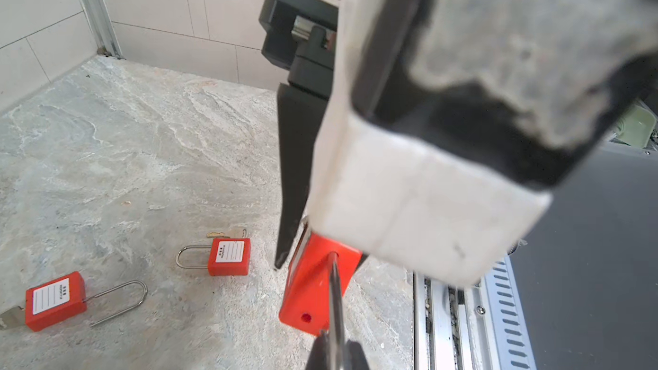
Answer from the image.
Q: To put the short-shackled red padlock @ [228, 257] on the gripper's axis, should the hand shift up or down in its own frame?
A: down
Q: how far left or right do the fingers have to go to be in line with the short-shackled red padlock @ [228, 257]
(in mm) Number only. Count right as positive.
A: -117
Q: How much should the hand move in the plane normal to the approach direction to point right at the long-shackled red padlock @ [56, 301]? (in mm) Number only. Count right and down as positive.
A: (-280, 174)
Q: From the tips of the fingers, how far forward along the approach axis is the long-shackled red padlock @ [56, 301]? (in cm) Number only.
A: 17.9
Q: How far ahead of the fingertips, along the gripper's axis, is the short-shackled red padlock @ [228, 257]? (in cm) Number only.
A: 23.8
